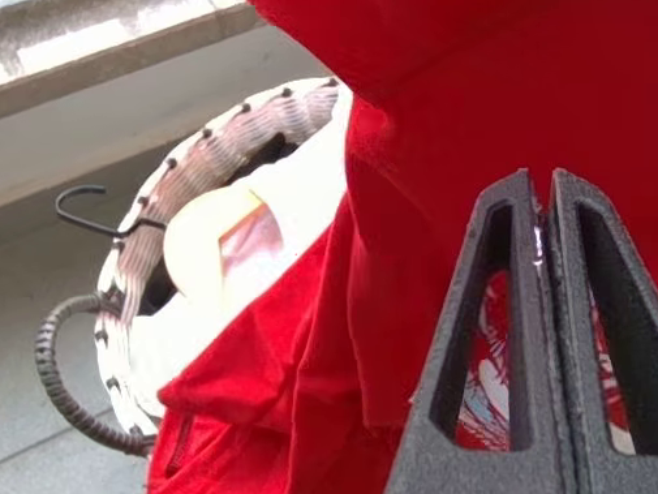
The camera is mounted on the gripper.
- Which of these is closer to the viewer: the basket at (202,185) or the point at (398,157)?
- the point at (398,157)
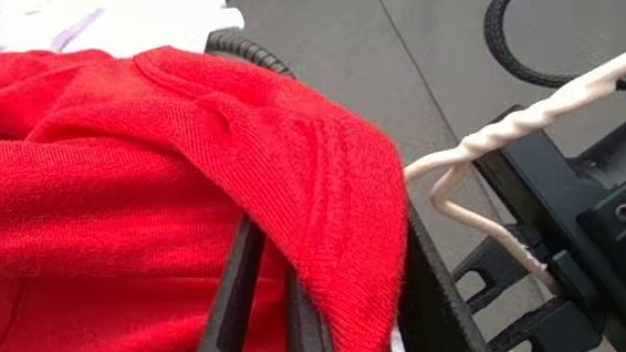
- Which of these is closer to the viewer: the point at (624,30) or the point at (376,4)?
- the point at (376,4)
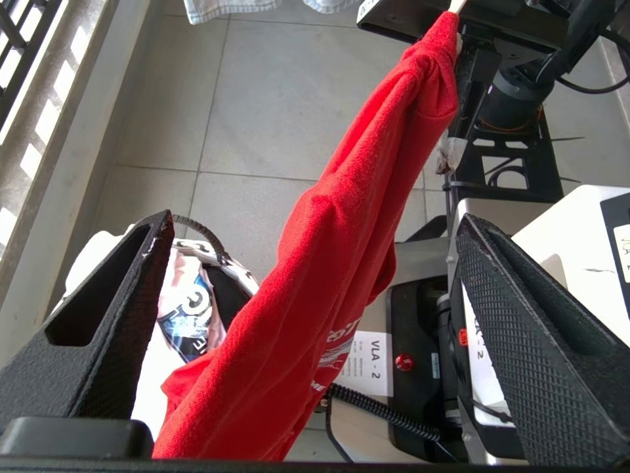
- Which of these is closer to the viewer: the point at (323,146) or the basket at (199,252)?
- the basket at (199,252)
